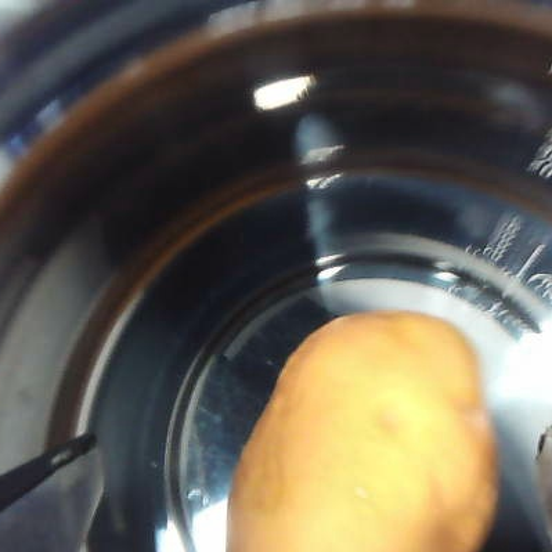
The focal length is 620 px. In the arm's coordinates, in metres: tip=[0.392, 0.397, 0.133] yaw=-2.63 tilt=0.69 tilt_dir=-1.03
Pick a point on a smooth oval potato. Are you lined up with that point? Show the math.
Smooth oval potato: pixel (364, 477)
Where the gripper would land if lowered straight down: (320, 451)
Offset right in the image ≈ 0.010 m
Offset up in the image ≈ -0.005 m
Image right, in the arm's axes = (cos(yaw), sin(yaw)) = (cos(-2.63), sin(-2.63)) = (-0.872, -0.490)
Image up, in the arm's axes = (-sin(yaw), cos(yaw)) = (0.490, -0.872)
Move = offset right × image right + offset up × image up = 0.010 × (-0.872, -0.490) + (-0.005) × (0.490, -0.872) = (-0.011, -0.001) m
New position = tip + move = (0.392, 0.397) + (-0.011, -0.001) = (0.381, 0.396) m
Distance to move = √((-0.011)² + (-0.001)²) = 0.011 m
Lined up (within 0.02 m)? 0.011 < 0.02, so yes
